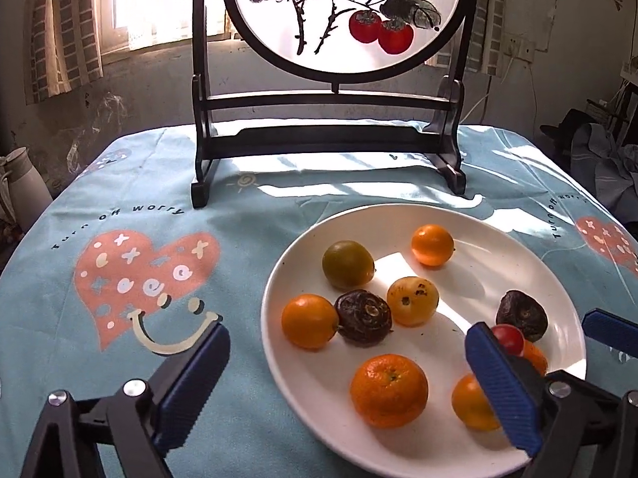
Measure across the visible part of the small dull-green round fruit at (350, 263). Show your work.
Real size ≈ 3.9 cm
Edges: (323, 270), (372, 258)
Size in the image = √((372 - 323)² + (270 - 258)²) = 50 px
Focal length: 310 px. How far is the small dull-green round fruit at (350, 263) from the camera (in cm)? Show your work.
Distance from the camera = focal length × real size / size in the image = 310 × 3.9 / 50 = 24.2 cm
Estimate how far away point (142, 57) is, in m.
0.708
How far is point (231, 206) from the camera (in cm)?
32.2
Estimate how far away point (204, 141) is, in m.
0.343
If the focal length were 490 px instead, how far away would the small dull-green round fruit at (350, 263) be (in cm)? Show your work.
Distance from the camera = focal length × real size / size in the image = 490 × 3.9 / 50 = 38.2 cm
